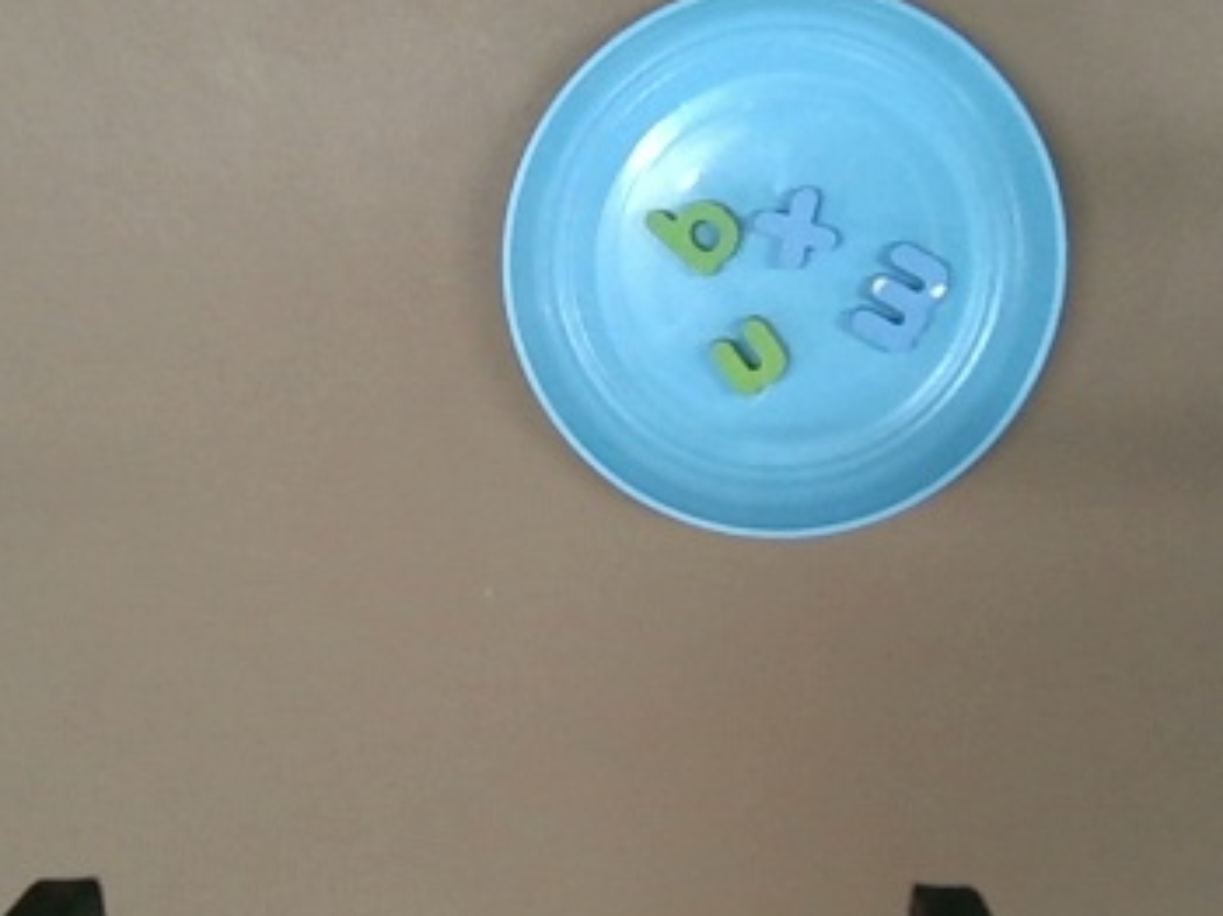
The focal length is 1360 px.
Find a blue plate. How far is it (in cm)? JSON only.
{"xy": [784, 242], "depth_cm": 49.6}
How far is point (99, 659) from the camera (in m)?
0.575
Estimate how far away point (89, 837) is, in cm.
59.7
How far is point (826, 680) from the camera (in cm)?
54.1
